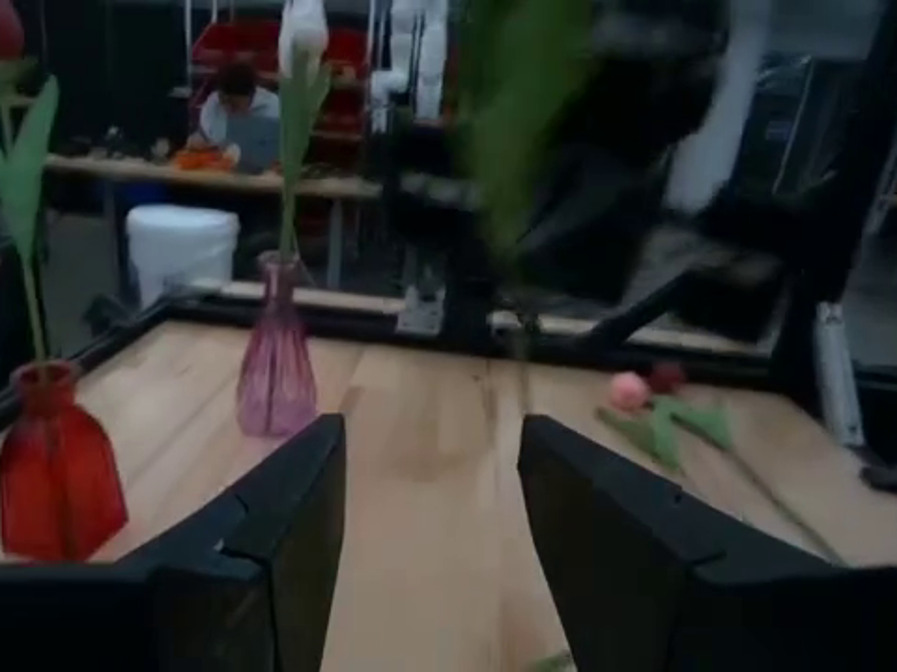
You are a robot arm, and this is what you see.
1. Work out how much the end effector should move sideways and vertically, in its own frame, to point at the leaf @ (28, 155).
left by 0.212 m, up by 0.039 m
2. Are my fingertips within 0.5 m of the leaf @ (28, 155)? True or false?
true
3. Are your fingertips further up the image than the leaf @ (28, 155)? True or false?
false
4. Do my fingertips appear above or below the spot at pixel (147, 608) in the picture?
above
